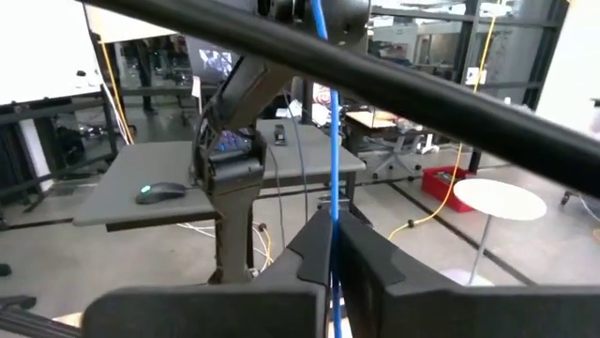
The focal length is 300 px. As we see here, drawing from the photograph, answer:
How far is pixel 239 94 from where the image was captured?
29.5 cm

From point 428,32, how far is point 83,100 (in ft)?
12.92

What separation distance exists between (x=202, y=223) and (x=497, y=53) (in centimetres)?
464.8

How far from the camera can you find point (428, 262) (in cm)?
204.2

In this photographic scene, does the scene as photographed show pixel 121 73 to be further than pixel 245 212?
Yes

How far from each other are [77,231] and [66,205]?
468 mm

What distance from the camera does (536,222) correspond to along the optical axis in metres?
2.56

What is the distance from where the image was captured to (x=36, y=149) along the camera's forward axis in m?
2.46

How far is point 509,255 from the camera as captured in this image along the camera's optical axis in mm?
2124

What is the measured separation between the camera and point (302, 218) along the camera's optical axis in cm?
254.7

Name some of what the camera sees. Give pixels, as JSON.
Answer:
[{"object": "blue wire", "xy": [335, 141]}]

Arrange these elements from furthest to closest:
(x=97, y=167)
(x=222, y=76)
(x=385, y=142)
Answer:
(x=385, y=142), (x=97, y=167), (x=222, y=76)

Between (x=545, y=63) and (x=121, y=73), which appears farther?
(x=545, y=63)

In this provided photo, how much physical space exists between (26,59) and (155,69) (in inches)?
43.77

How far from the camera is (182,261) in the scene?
1.95 m

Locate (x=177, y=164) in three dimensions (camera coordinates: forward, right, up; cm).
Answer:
(104.8, -44.5, 1.8)

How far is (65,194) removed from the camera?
265.8cm

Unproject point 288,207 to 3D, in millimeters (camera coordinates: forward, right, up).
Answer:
(2713, -155, -331)
